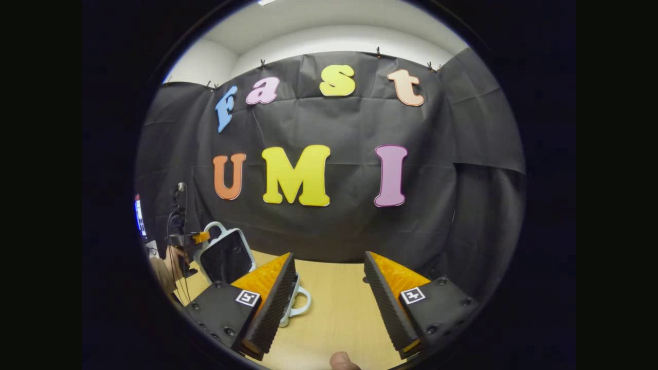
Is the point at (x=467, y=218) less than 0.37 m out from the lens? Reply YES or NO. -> NO
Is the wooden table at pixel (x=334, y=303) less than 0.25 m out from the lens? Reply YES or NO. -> NO
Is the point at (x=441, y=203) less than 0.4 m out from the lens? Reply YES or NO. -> NO
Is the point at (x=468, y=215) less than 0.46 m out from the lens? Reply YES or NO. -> NO
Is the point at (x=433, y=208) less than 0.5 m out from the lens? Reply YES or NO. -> NO
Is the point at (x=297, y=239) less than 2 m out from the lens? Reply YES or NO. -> YES
